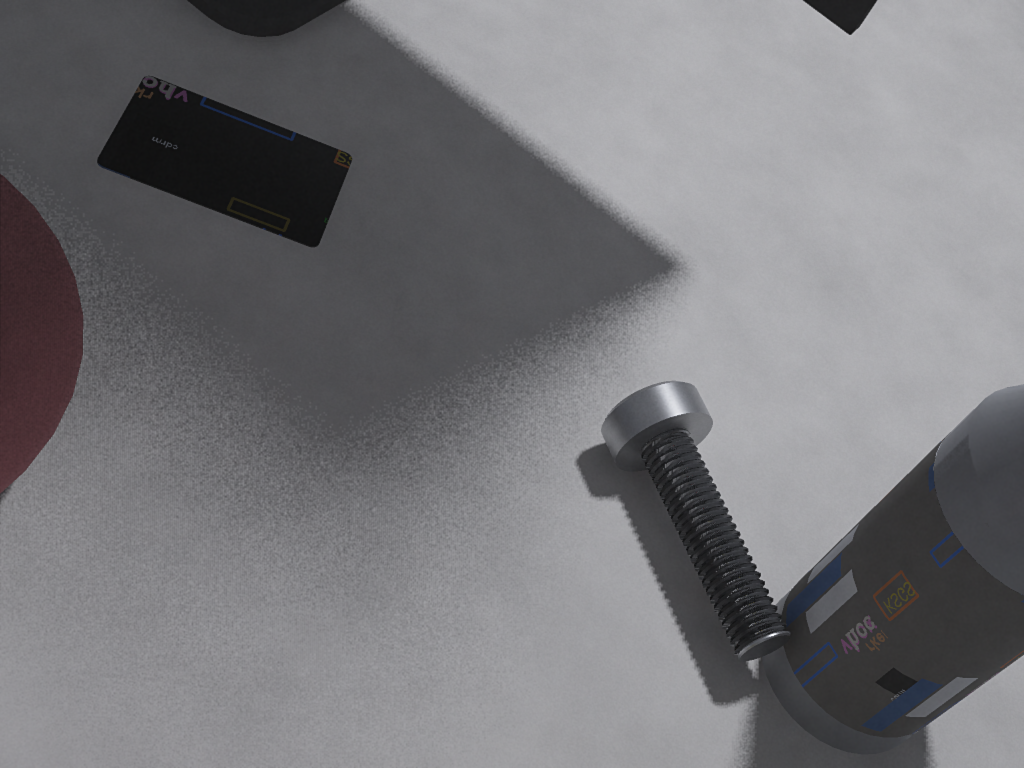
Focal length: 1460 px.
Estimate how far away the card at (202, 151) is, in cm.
54.6
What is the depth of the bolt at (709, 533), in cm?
49.7
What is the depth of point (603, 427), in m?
0.520
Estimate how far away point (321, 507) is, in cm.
48.0
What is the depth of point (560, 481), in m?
0.519
